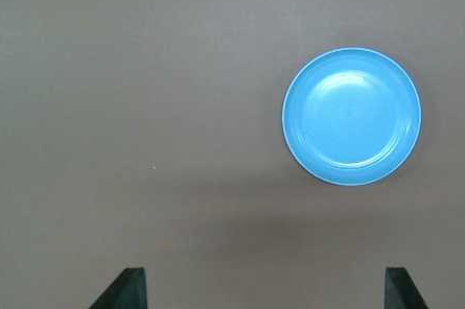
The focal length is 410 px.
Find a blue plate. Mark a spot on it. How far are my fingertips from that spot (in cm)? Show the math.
Where the fingertips would meet: at (267, 276), depth ≈ 16.4 cm
Blue plate: at (350, 109), depth ≈ 59.0 cm
Ahead = object depth - fingertip depth = 59.0 - 16.4 = 42.6 cm
Right of the fingertips ≈ 9.4 cm
Down from the fingertips ≈ -8.3 cm
Total distance = √(ahead² + right² + down²) = √(42.6² + 9.4² + (-8.3)²) = 44.4 cm
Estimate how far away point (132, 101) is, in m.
0.598
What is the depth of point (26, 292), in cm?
62.7
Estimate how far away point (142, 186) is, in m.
0.610
